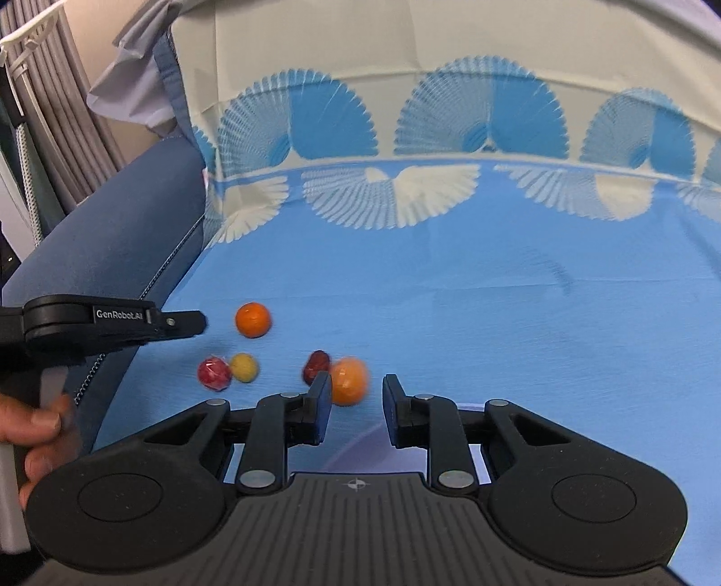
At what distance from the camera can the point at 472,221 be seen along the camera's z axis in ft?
1.261

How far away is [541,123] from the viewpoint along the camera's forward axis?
0.399 metres

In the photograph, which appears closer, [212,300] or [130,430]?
[130,430]

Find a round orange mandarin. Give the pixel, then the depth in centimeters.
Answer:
[253,319], 32.3 centimeters

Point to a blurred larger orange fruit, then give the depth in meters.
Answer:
[348,381], 0.254 meters

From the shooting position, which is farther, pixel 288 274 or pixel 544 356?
pixel 288 274

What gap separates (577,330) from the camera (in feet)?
0.837

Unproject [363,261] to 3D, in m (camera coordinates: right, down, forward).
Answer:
(0.006, -0.046, 0.381)

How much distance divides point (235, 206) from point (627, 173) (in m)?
0.669

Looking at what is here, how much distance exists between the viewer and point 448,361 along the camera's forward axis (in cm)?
27.2

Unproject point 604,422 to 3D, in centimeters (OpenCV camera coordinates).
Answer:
(18.8, 9.2, 19.5)

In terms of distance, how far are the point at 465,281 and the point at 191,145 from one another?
1.624ft

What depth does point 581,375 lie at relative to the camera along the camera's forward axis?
228 mm

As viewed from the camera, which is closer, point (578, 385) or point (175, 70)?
point (578, 385)

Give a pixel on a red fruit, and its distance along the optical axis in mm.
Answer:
(214,373), 284 mm

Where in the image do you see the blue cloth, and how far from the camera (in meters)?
(450,288), 0.324 meters

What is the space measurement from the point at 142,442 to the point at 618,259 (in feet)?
1.380

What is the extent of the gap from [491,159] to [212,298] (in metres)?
0.440

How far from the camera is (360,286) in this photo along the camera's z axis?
35.4 cm

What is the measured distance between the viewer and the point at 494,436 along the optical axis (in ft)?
0.260

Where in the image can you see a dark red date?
(316, 364)

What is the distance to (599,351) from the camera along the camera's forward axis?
0.235m
